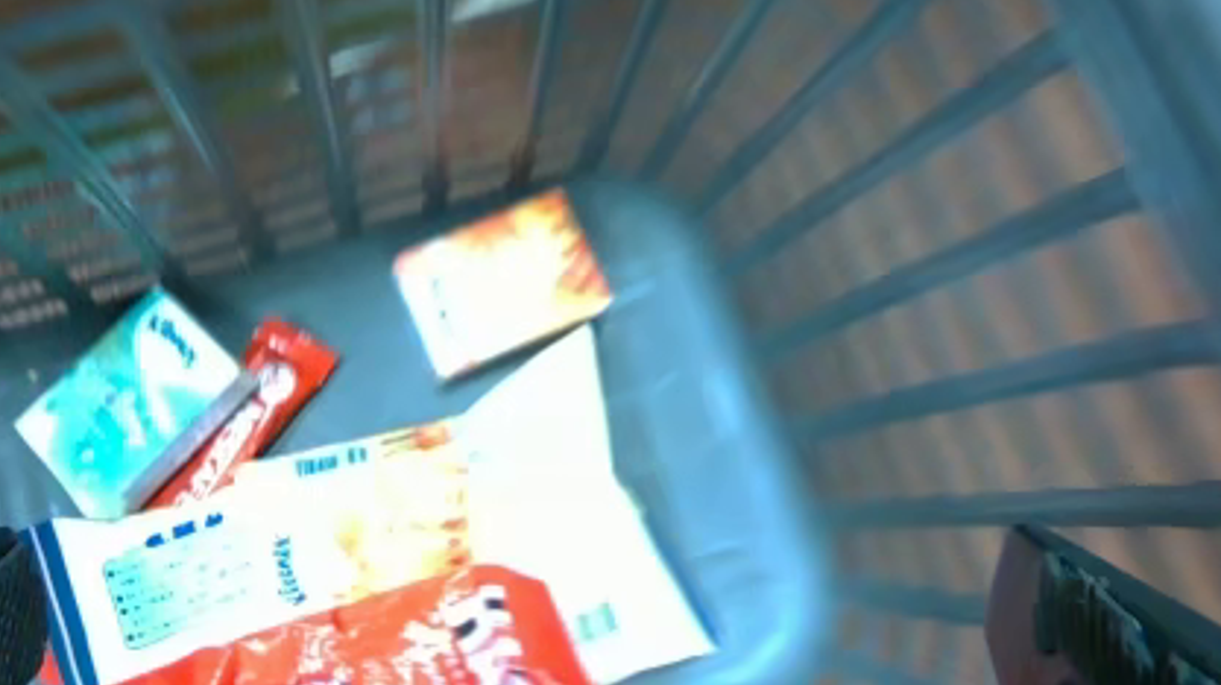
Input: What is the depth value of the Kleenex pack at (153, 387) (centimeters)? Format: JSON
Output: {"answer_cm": 35.2}
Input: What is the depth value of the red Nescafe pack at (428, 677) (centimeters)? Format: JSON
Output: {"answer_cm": 31.1}
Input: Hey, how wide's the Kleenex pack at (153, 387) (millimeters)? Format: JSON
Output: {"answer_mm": 72}
